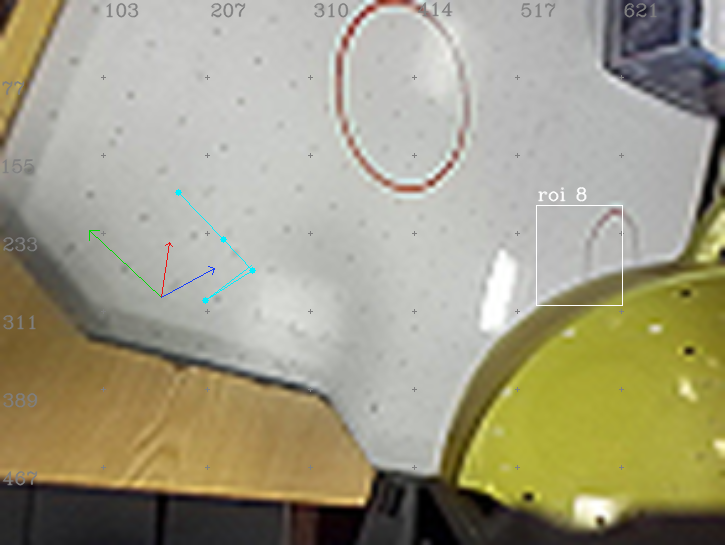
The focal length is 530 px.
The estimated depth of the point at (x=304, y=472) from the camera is 30 centimeters.
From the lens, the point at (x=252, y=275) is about 28 centimeters away.
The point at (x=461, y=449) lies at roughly 15 centimeters from the camera.
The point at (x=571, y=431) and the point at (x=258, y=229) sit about 18 centimeters from each other.
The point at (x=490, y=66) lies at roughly 40 centimeters from the camera.
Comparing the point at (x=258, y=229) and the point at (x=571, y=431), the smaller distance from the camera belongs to the point at (x=571, y=431).
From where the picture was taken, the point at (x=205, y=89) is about 26 centimeters away.
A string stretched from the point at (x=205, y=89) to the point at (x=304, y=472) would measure 22 centimeters.
